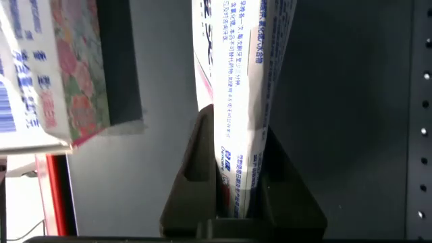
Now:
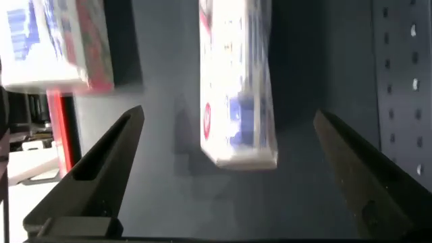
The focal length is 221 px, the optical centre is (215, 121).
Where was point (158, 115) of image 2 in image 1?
[159, 156]
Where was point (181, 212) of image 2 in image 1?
out of view
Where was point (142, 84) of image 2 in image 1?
[142, 122]
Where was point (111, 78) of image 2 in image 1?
[104, 120]
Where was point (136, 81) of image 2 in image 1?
[135, 119]
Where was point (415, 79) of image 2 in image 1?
out of view
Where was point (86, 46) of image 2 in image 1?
[70, 100]
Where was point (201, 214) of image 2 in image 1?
out of view
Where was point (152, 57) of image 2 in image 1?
[153, 91]
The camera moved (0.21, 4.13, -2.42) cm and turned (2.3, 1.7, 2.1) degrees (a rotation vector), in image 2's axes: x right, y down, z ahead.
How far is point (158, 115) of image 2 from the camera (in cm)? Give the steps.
Same point in image 1: (159, 156)
Lens distortion: small
With the camera's turn undone = (159, 156) rotated by (-2.3, -1.7, -2.1) degrees = (153, 168)
Disparity in y = 168 - 115 = 53 px
Pixels from centre = 168 - 121 = 47 px
Depth = (focal length * move down - pixels from centre * move ahead) / disparity = (221 * 4.13 - 47 * (-2.42)) / 53 = (912.73 - (-113.74)) / 53 = 1026.47 / 53 = 19.4 cm
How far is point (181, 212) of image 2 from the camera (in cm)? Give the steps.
Same point in image 1: out of view, so can't triangulate
Estimated depth ~ 20.2 cm
